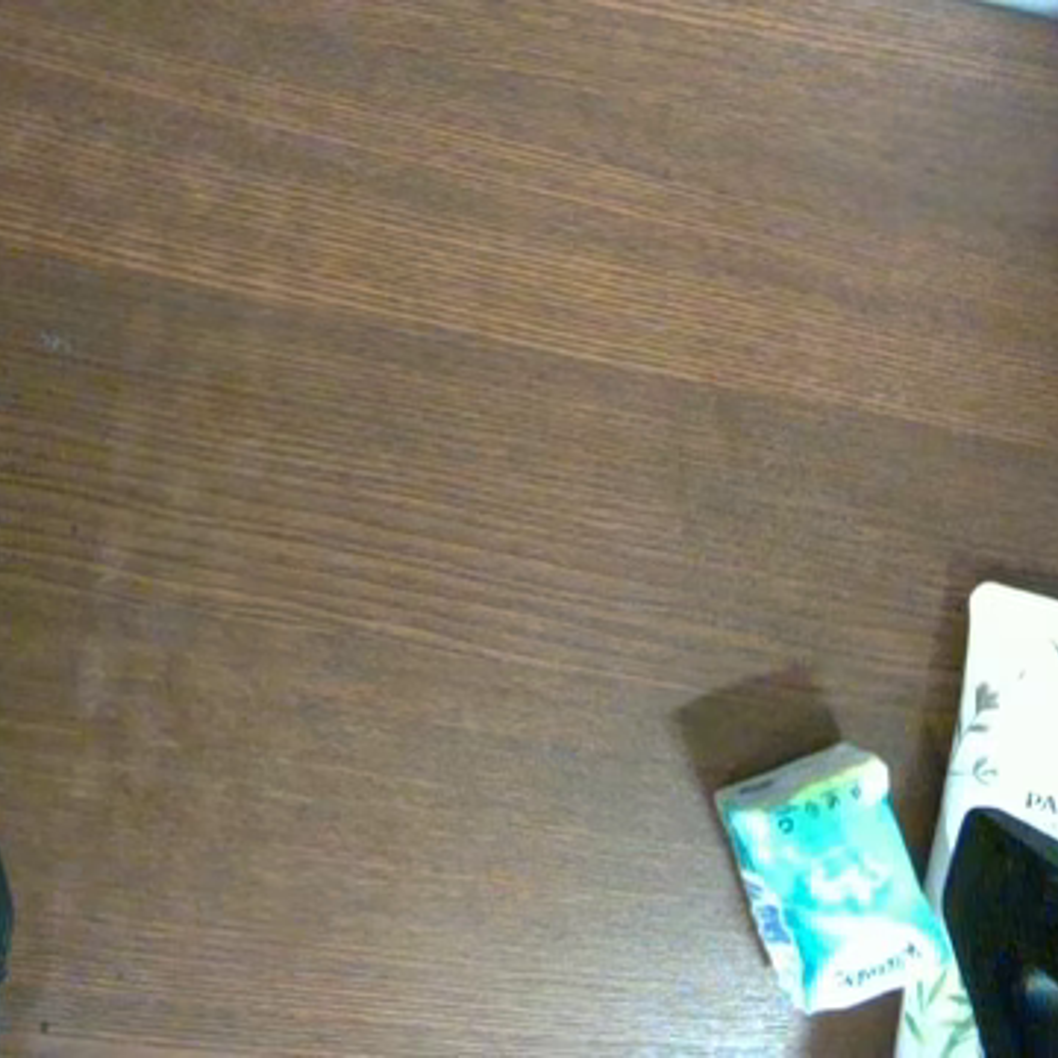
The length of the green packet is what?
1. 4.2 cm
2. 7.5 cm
2. 7.5 cm

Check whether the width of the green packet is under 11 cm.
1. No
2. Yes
2. Yes

